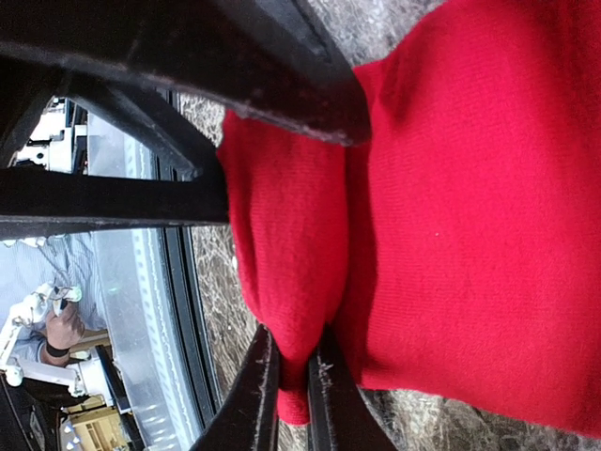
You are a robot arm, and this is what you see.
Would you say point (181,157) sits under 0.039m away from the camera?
no
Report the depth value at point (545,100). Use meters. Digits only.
0.038
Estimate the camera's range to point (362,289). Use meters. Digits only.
0.075
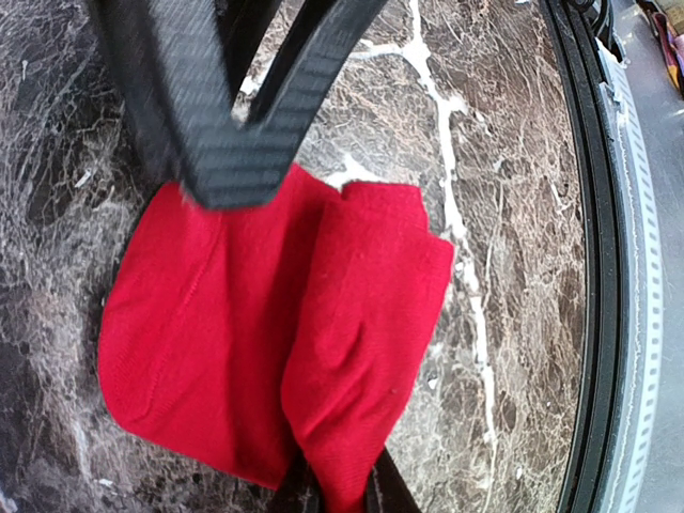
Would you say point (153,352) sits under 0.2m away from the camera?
yes
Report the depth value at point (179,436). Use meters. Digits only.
0.079
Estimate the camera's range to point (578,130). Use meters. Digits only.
0.180
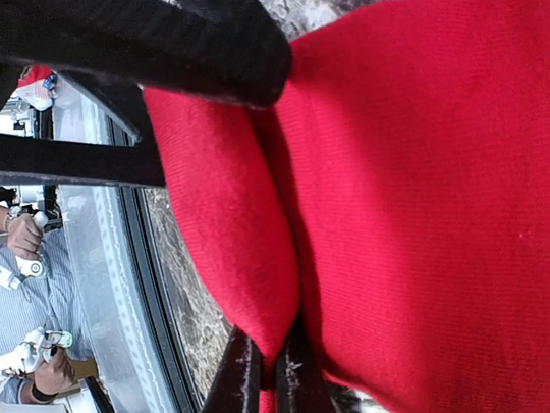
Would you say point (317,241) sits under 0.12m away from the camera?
yes
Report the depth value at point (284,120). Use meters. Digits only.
0.073
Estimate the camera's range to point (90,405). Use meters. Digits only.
0.724
